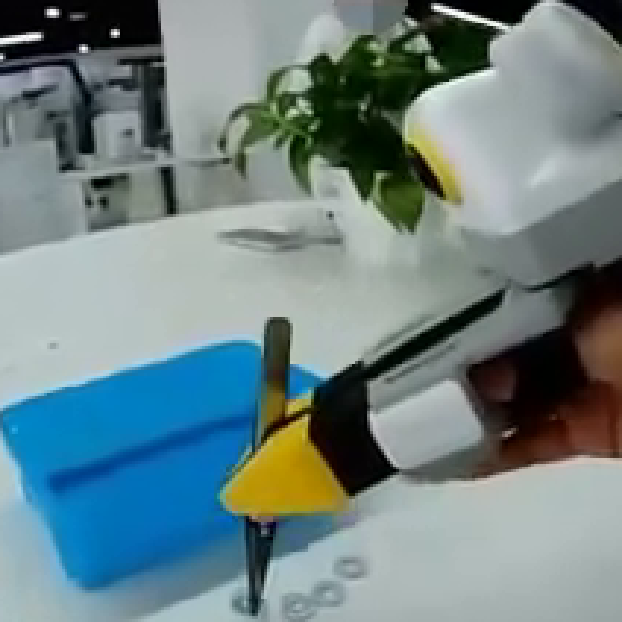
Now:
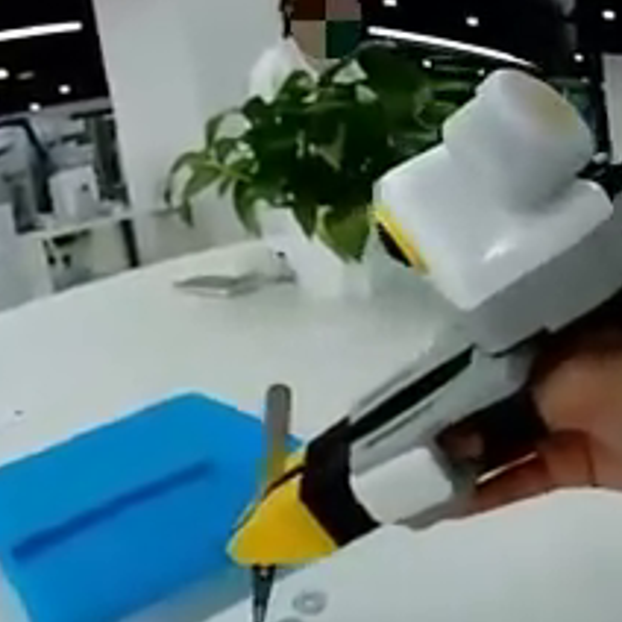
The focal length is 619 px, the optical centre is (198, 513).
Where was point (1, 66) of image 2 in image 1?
[53, 4]
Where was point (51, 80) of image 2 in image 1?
[103, 23]
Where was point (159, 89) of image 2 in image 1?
[212, 42]
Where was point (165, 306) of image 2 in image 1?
[206, 255]
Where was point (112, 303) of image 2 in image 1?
[151, 247]
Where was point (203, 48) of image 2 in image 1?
[261, 5]
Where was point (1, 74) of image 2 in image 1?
[52, 13]
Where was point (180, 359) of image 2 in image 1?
[219, 308]
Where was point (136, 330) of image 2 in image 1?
[177, 275]
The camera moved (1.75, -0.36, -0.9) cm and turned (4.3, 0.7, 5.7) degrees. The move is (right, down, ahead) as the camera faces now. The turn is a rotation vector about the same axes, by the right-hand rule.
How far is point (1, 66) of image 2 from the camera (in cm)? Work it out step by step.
In image 1: (53, 4)
Lens distortion: too large to triangulate
Depth by eye ≈ 401.0 cm
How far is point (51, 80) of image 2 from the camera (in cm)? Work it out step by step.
In image 1: (103, 23)
Lens distortion: too large to triangulate
Depth by eye ≈ 423.1 cm
